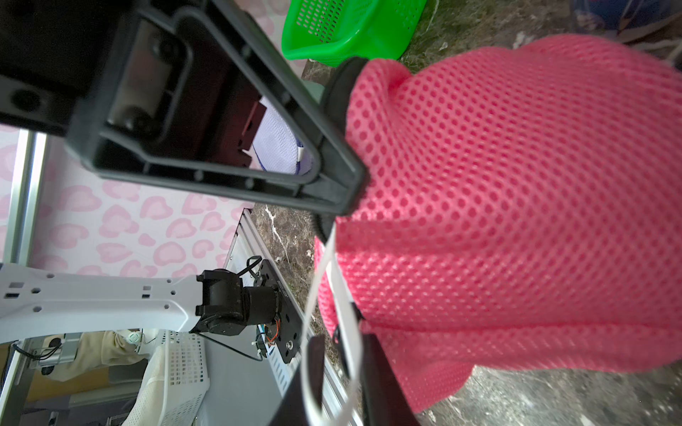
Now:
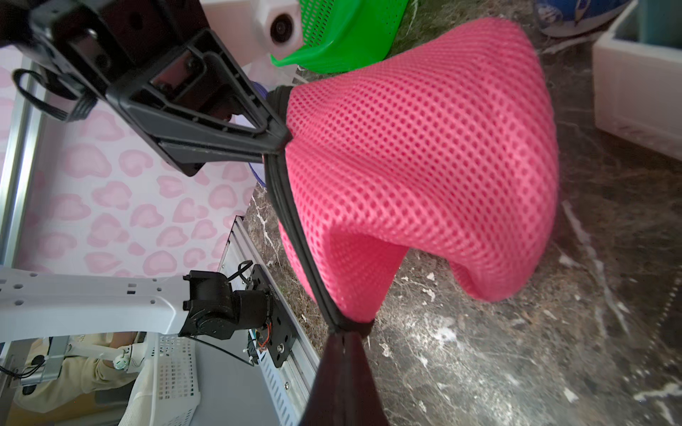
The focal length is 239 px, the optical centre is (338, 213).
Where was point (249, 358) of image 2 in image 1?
[258, 351]
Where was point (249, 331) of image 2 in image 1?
[258, 326]
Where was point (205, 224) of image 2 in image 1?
[214, 217]
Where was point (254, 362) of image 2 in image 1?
[263, 356]
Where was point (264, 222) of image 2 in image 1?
[273, 217]
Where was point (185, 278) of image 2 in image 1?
[199, 279]
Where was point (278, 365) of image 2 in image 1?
[287, 361]
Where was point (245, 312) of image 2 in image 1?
[255, 309]
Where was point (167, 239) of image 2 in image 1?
[176, 231]
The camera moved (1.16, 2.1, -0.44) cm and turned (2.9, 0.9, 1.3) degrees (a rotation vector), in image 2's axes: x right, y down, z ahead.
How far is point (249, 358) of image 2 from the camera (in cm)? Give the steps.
Same point in image 1: (258, 351)
Lens distortion: small, but non-square pixels can throw off triangulation
Depth ~ 47.0 cm
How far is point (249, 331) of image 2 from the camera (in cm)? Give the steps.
Same point in image 1: (258, 326)
Lens distortion: small, but non-square pixels can throw off triangulation
Depth ~ 48.2 cm
